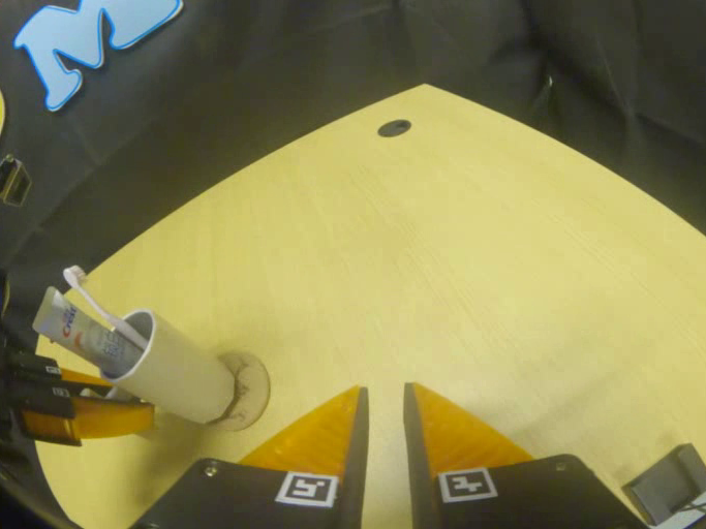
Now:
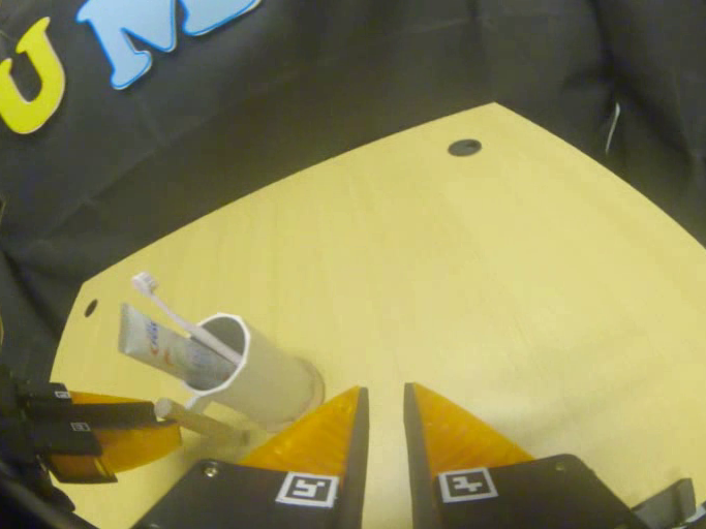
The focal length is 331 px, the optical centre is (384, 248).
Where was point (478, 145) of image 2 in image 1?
[407, 124]
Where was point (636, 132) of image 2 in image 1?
[569, 97]
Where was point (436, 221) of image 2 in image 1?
[371, 204]
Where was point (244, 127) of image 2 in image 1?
[175, 135]
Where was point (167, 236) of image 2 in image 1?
[116, 255]
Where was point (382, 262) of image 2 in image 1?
[320, 252]
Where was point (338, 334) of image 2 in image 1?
[282, 330]
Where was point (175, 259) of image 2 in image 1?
[124, 278]
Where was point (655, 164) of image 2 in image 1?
[597, 128]
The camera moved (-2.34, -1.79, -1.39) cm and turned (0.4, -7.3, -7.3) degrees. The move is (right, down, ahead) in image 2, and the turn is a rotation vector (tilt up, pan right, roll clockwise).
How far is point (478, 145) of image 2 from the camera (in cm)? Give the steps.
In image 1: (407, 124)
Lens distortion: too large to triangulate
Depth: about 53.1 cm
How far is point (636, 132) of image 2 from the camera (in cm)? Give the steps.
In image 1: (569, 97)
Lens distortion: too large to triangulate
Depth: about 50.3 cm
